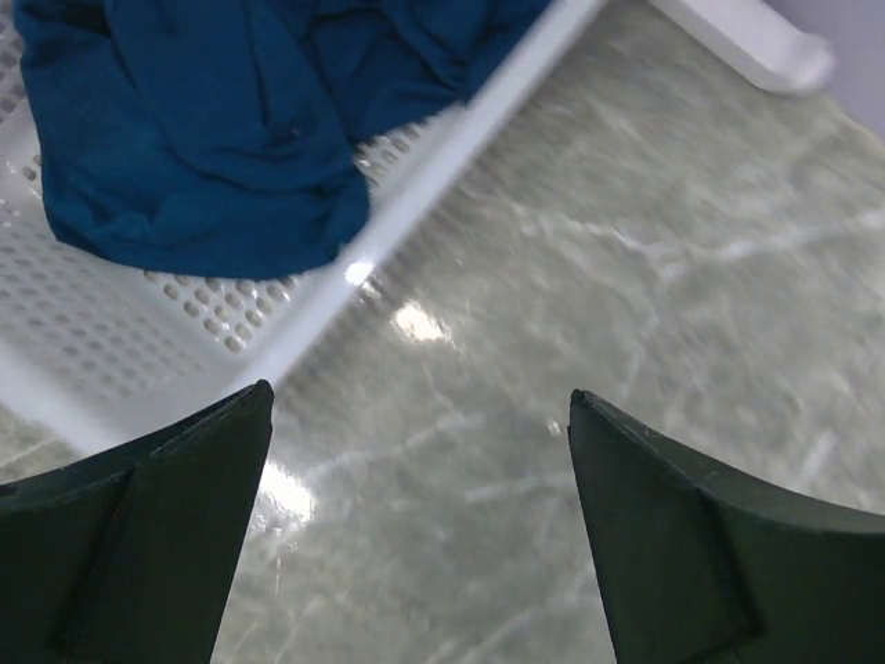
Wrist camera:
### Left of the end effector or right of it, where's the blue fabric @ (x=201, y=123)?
left

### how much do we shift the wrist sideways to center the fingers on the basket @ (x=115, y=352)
15.2 centimetres left

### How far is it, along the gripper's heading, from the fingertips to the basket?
about 7.5 centimetres

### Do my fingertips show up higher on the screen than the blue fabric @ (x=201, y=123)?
nope

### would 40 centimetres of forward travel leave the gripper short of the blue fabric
nope

